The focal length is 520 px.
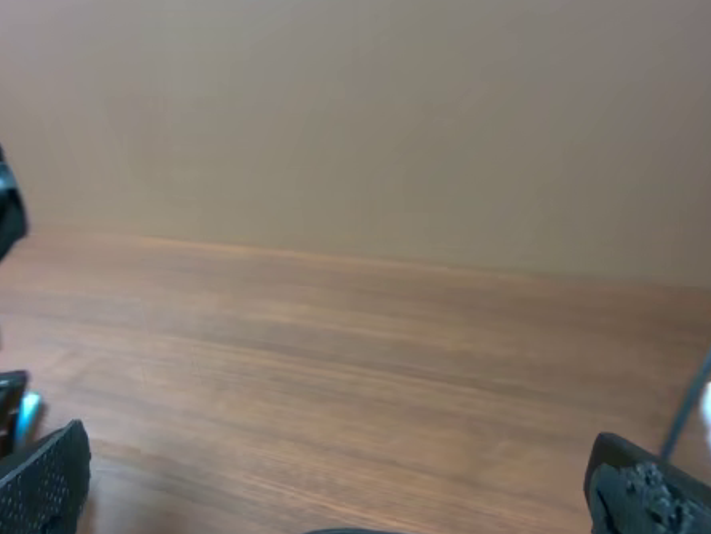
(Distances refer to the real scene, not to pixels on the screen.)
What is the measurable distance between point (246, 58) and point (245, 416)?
0.41m

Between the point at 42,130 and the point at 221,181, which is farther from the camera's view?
the point at 42,130

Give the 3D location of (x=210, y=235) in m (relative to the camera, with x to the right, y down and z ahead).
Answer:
(-0.204, -0.044, 0.720)

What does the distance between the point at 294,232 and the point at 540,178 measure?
306 millimetres

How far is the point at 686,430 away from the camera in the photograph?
0.37 meters

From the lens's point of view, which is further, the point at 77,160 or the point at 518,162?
the point at 77,160

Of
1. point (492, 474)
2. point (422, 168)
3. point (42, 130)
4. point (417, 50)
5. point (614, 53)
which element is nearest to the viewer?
point (492, 474)

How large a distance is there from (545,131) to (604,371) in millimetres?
249

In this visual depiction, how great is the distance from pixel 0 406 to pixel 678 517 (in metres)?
0.33

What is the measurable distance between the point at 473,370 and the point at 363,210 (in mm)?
266

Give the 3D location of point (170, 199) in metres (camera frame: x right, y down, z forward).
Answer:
(-0.259, -0.095, 0.715)

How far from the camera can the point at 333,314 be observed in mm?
529

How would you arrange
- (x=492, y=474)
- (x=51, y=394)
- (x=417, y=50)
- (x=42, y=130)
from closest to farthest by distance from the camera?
(x=492, y=474) < (x=51, y=394) < (x=417, y=50) < (x=42, y=130)

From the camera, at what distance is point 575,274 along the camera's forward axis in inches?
23.25

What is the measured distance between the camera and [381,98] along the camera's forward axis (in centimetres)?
57.2

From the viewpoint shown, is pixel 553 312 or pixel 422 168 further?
pixel 422 168

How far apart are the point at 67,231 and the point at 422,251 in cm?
54.2

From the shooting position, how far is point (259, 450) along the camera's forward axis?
36.0cm

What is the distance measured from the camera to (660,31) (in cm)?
47.4

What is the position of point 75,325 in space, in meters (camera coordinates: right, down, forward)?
(-0.286, 0.060, 0.520)

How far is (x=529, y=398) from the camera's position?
15.91 inches

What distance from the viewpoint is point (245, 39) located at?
1.935ft

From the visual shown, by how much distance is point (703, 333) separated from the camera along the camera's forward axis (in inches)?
19.07
